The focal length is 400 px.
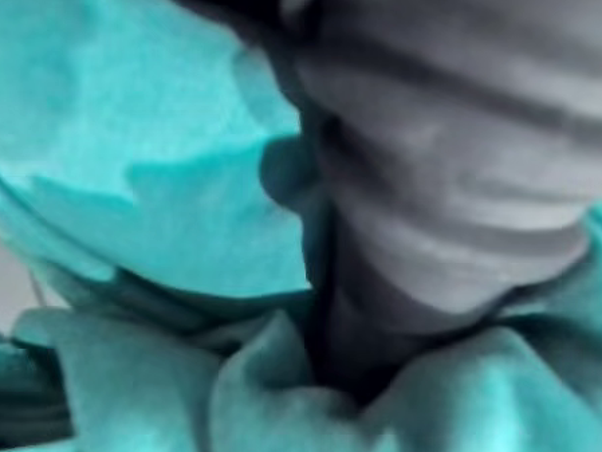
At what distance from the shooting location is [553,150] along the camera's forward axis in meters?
0.060

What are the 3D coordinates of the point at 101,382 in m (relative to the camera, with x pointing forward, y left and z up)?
(0.074, 0.037, -0.029)

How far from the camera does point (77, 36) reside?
0.078 metres

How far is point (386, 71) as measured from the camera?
6.4 cm

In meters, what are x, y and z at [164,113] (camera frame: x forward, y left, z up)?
(0.079, 0.026, 0.021)

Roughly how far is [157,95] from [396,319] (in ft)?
0.203

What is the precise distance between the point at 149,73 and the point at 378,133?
44 millimetres

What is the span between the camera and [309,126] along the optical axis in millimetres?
80

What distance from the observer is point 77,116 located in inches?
3.17

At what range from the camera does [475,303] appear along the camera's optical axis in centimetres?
7.3

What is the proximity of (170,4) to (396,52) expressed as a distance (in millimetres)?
42

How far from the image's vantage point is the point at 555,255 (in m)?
0.067

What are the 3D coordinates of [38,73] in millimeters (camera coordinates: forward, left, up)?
(82, 50, 29)

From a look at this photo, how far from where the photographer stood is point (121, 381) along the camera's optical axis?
7.4cm

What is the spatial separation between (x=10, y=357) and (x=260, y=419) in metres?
0.055

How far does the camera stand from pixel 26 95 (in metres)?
0.083

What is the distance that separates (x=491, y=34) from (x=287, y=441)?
0.070m
